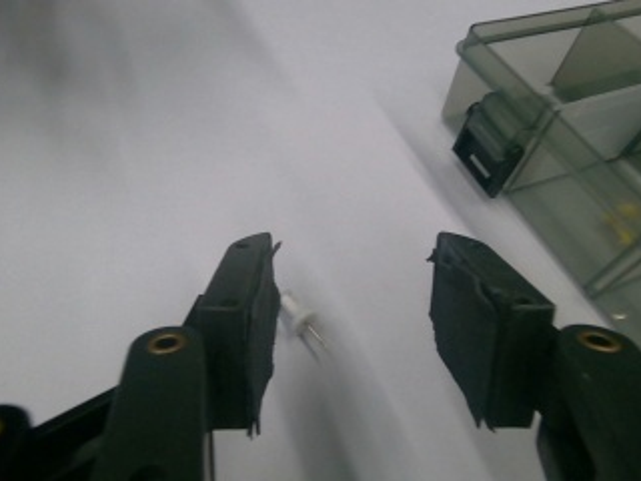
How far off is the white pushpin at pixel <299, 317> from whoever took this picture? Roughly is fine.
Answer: About 14 centimetres
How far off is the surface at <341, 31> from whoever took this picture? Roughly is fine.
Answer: About 23 centimetres
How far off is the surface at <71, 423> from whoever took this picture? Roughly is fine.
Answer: About 6 centimetres
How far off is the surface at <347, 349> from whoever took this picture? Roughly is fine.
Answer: About 13 centimetres
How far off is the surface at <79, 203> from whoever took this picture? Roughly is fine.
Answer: About 16 centimetres
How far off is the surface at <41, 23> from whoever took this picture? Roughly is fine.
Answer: About 22 centimetres
